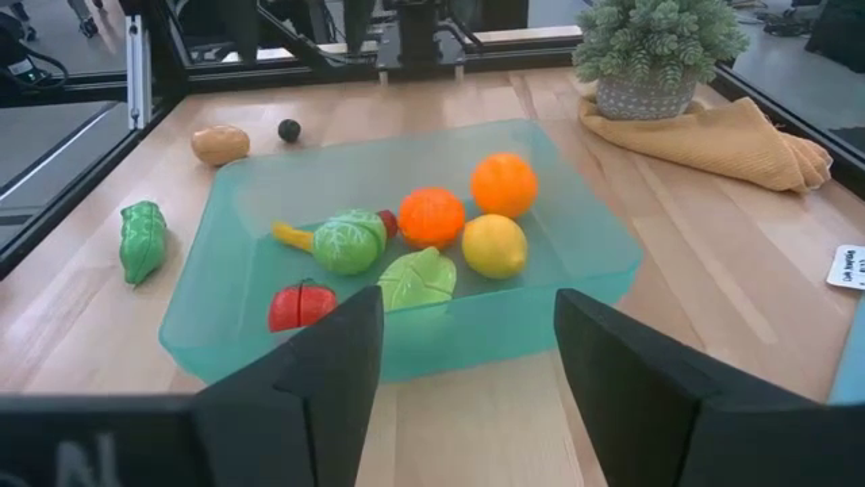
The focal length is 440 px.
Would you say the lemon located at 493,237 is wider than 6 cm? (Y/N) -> N
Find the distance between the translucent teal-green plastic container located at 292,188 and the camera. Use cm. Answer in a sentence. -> Seen from the camera, the translucent teal-green plastic container located at 292,188 lies at a depth of 36.1 cm.
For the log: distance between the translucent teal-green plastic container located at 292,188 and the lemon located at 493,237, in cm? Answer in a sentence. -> The lemon located at 493,237 lies at a distance from the translucent teal-green plastic container located at 292,188 of about 17.5 cm.
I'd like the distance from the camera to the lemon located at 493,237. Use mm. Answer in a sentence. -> The lemon located at 493,237 is at a depth of 295 mm.
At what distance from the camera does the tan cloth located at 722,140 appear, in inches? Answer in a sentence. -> The estimated depth of the tan cloth located at 722,140 from the camera is 15.7 in.
